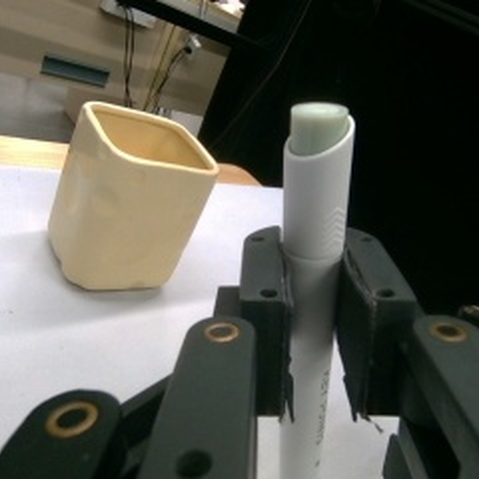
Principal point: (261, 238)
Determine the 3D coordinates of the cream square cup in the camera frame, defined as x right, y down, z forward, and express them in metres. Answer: (-0.071, -0.040, 0.252)
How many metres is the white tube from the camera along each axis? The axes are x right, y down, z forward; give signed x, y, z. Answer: (0.011, -0.018, 0.083)
